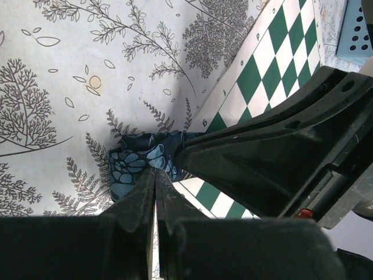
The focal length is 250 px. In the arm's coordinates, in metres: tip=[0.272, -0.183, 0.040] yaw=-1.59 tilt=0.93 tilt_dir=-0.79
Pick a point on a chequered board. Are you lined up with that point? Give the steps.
Chequered board: pixel (260, 70)
Spot straight below the gripper: (123, 161)
Gap right in the picture ~ 0.176 m
Gap up in the picture ~ 0.062 m
Picture right, in the arm's axes = (cos(yaw), sin(yaw)) = (cos(-1.59), sin(-1.59)) = (-0.019, -1.000)
Picture up, in the arm's axes = (-sin(yaw), cos(yaw)) = (1.000, -0.019)
Move = gap right * picture right + gap up * picture up = 0.176 * (-0.019, -1.000) + 0.062 * (1.000, -0.019) = (0.059, -0.177) m
New position = tip + move = (0.272, -0.183) + (0.059, -0.177) = (0.331, -0.360) m
Distance to move = sqrt(0.059**2 + (-0.177)**2) = 0.187 m
Lined up (within 0.02 m)? 0.187 >= 0.02, so no
